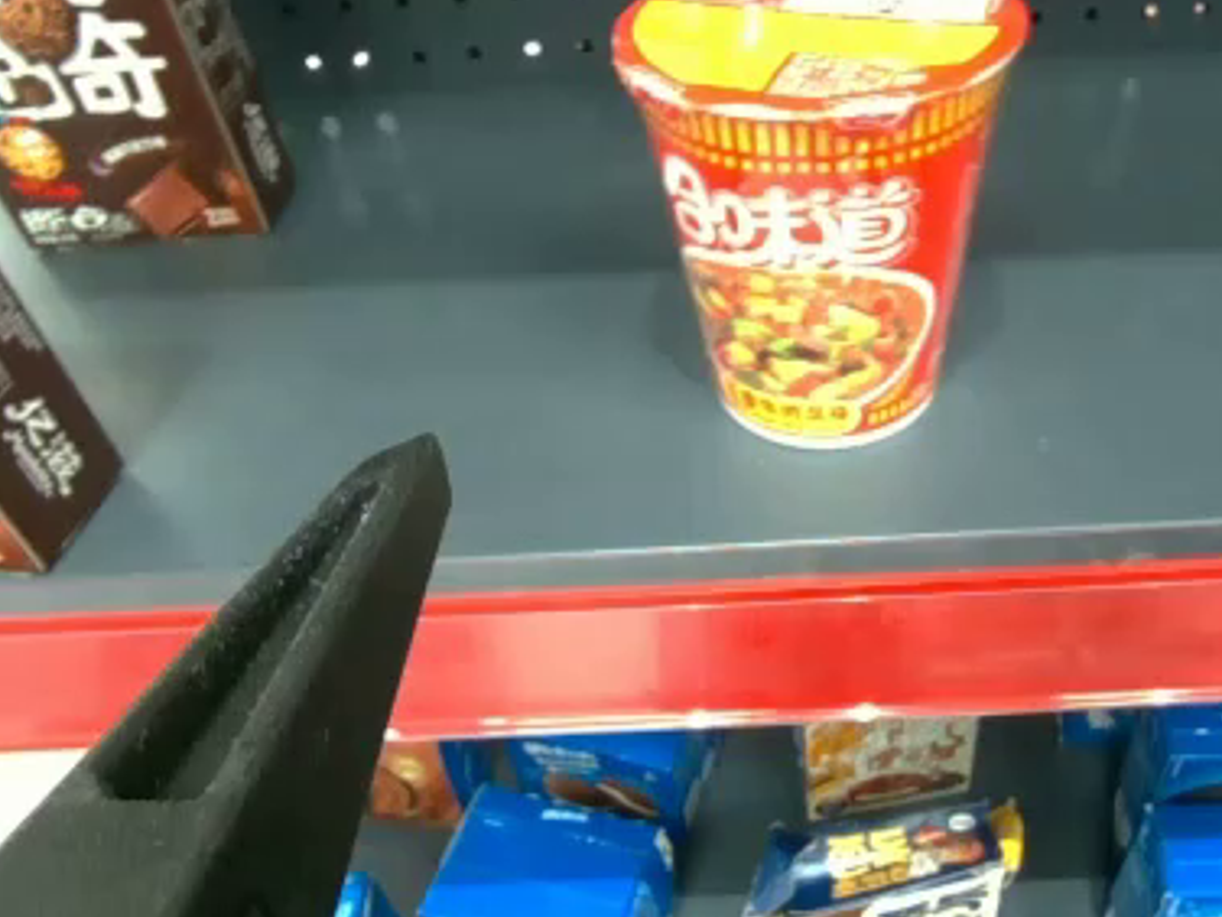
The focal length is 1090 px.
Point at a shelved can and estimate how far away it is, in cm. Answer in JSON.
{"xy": [810, 63], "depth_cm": 22.6}
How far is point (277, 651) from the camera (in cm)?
9.4
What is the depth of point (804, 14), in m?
0.242
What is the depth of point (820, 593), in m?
0.265
